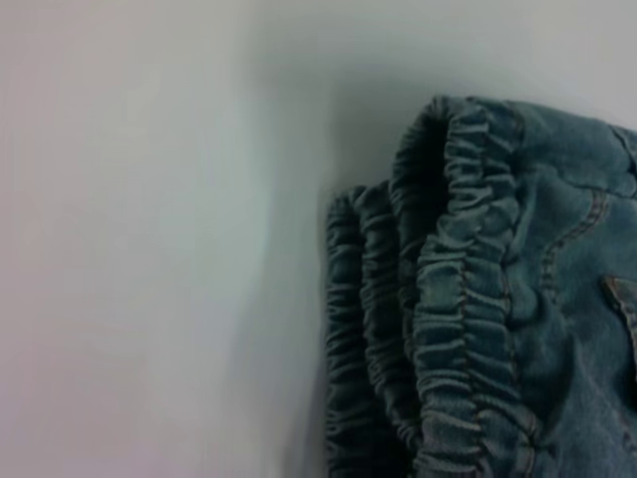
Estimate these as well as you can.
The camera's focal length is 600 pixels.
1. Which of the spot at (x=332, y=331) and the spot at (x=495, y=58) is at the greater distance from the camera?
spot at (x=495, y=58)
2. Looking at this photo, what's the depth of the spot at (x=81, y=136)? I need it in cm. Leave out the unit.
17.0
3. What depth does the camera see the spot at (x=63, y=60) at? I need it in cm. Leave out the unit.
17.1
